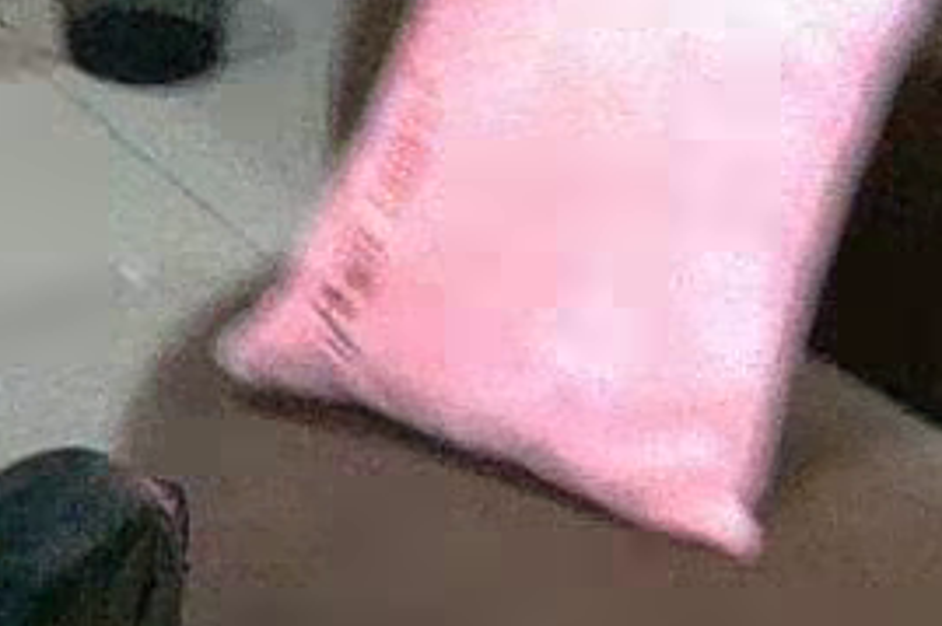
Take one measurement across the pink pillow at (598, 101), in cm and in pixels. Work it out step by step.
Actual span ≈ 23.6 cm
Endpoints: (404, 27), (848, 197)
Span in the image = √((848 - 404)² + (197 - 27)²) = 475 px
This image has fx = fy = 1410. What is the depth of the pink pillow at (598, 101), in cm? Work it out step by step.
Depth = focal length × actual span / span in the image = 1410 × 23.6 / 475 = 70.1 cm
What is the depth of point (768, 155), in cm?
66.2
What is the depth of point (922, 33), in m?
0.805
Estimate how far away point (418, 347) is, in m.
0.662
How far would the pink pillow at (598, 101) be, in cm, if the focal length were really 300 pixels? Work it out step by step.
Depth = focal length × actual span / span in the image = 300 × 23.6 / 475 = 14.9 cm
